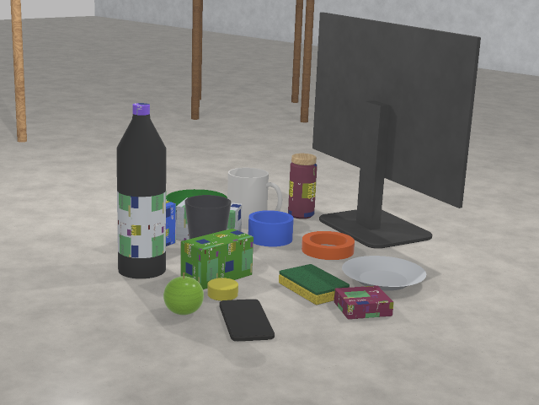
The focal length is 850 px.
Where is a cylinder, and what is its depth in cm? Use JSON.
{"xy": [222, 288], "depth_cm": 145.4}
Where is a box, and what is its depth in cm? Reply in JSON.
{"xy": [217, 256], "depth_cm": 150.7}
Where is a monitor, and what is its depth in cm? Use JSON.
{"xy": [393, 116], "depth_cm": 175.5}
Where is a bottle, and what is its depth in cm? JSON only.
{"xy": [141, 198], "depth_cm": 149.6}
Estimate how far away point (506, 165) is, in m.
2.47
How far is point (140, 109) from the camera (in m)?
1.48
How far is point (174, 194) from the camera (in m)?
1.91
